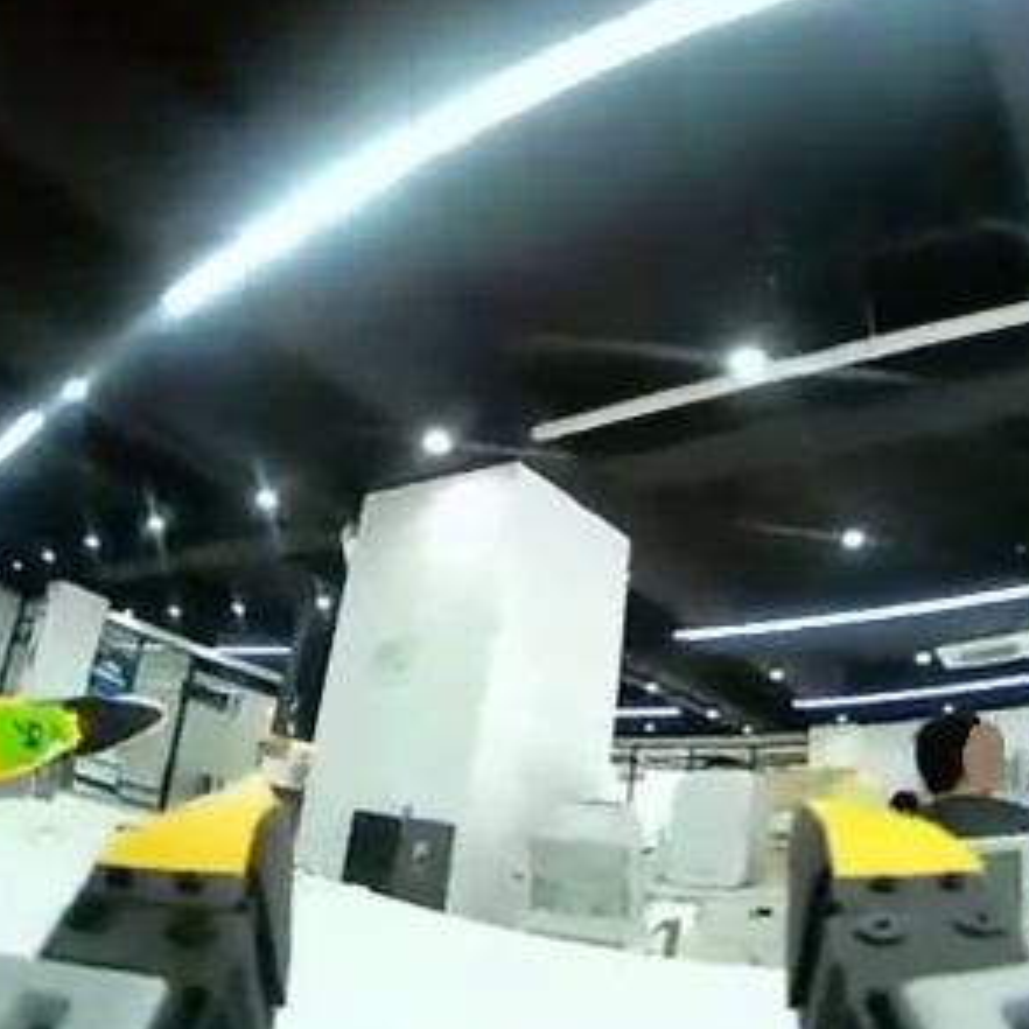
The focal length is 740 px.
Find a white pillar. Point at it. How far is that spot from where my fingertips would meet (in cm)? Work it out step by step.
Where the fingertips would meet: at (592, 755), depth ≈ 12.8 cm
White pillar: at (470, 684), depth ≈ 288.0 cm
Forward = object depth - fingertip depth = 288.0 - 12.8 = 275.2 cm
Right of the fingertips ≈ -25.7 cm
Down from the fingertips ≈ 87.5 cm
Distance = sqrt(forward^2 + right^2 + down^2) = sqrt(275.2^2 + (-25.7)^2 + 87.5^2) = 289.9 cm
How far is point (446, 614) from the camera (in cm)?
313.2
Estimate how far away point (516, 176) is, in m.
2.398
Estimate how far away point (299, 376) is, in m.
3.425
